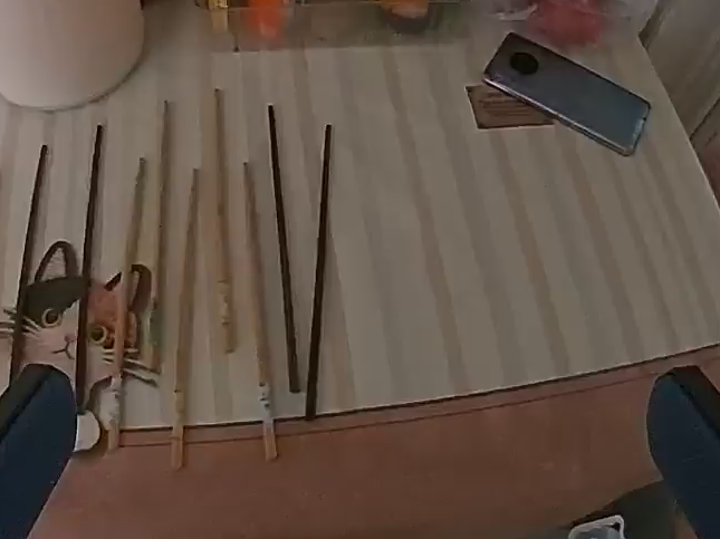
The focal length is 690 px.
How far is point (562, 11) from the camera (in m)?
0.574
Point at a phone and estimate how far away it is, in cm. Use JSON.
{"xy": [573, 92], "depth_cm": 59.9}
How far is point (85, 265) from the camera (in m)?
0.461
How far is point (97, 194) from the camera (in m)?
0.494
